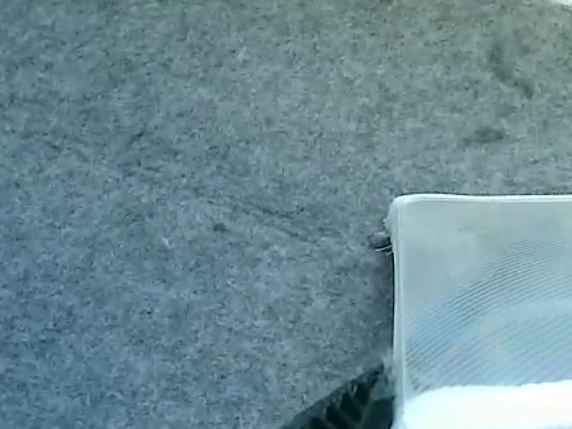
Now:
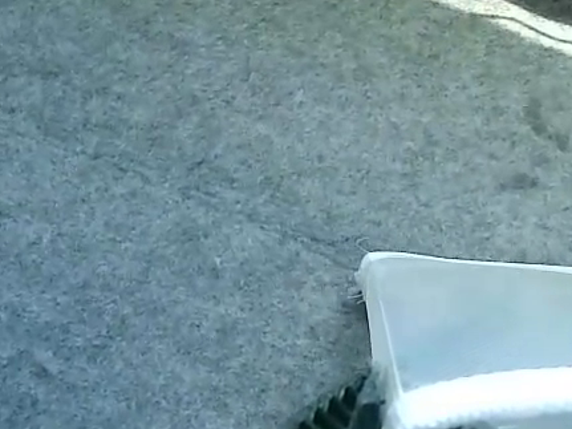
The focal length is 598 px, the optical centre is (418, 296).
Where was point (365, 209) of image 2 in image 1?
[320, 175]
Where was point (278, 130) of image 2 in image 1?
[221, 94]
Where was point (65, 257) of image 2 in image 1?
[3, 247]
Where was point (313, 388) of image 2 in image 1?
[275, 371]
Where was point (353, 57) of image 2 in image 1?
[299, 7]
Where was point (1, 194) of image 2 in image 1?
out of view
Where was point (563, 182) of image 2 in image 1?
[531, 133]
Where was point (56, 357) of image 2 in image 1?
[2, 356]
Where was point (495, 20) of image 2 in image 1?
out of view
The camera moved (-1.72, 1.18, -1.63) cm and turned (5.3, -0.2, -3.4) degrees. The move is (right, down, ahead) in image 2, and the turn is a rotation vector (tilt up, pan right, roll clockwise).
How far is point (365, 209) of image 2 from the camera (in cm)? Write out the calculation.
Match in image 1: (320, 175)
Lens distortion: small
Corrected for the turn = (320, 175) rotated by (-5.3, 0.2, 3.4) degrees = (329, 226)
Parallax in x = 329 − 365 = -36 px
Pixels from centre = 329 − 418 = -89 px
Depth = (focal length × move right − pixels from centre × move ahead) ÷ parallax = (598 × (-1.72) − (-89) × (-1.63)) ÷ (-36) = (-1028.56 − 145.07) ÷ (-36) = -1173.63 ÷ (-36) = 32.6 cm
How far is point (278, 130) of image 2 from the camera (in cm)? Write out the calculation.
Match in image 1: (221, 94)
Lens distortion: small
Corrected for the turn = (221, 94) rotated by (-5.3, 0.2, 3.4) degrees = (239, 143)
Parallax in x = 239 − 278 = -39 px
Pixels from centre = 239 − 418 = -179 px
Depth = (focal length × move right − pixels from centre × move ahead) ÷ parallax = (598 × (-1.72) − (-179) × (-1.63)) ÷ (-39) = (-1028.56 − 291.77) ÷ (-39) = -1320.33 ÷ (-39) = 33.9 cm
